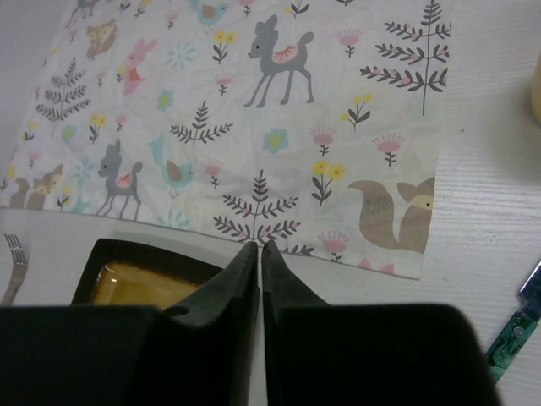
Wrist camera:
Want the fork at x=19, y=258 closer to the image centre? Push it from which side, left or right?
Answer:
Left
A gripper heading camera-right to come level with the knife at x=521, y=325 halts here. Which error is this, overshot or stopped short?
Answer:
Stopped short
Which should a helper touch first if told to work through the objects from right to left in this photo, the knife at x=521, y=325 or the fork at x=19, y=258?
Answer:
The knife
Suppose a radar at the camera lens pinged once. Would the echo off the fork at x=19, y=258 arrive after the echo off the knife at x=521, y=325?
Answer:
Yes
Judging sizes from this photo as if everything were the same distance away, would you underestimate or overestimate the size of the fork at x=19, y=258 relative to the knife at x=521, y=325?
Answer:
Underestimate
